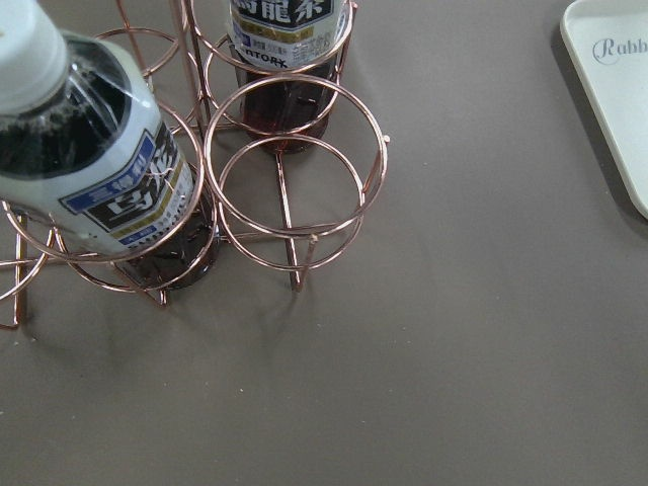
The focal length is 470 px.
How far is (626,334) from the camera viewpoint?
1.126 feet

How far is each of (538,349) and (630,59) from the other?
286mm

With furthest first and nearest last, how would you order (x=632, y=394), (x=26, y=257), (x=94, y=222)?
(x=632, y=394)
(x=26, y=257)
(x=94, y=222)

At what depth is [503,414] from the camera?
1.033 ft

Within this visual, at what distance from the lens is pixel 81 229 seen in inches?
6.58

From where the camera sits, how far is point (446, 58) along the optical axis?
15.64 inches

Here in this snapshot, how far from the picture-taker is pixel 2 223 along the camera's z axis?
0.311 metres

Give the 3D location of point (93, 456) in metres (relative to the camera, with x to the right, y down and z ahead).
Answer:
(-0.136, 0.125, 0.277)

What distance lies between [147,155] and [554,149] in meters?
0.338

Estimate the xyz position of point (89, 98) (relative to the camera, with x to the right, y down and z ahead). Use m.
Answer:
(-0.068, -0.042, 0.136)

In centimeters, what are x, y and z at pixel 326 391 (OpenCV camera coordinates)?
(0.2, 9.5, 30.5)

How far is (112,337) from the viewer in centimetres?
29.8

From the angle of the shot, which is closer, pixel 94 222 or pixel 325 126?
pixel 94 222

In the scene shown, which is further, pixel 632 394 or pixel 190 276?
pixel 632 394

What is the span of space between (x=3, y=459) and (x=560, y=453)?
0.347 m

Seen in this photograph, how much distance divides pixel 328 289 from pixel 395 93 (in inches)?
6.75

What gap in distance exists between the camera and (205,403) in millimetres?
293

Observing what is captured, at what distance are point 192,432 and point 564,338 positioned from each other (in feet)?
0.858

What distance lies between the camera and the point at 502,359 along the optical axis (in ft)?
1.069

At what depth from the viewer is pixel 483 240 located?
1.151 feet

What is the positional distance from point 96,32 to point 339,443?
350mm

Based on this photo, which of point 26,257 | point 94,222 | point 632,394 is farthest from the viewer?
point 632,394

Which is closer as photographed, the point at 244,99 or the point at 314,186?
the point at 244,99
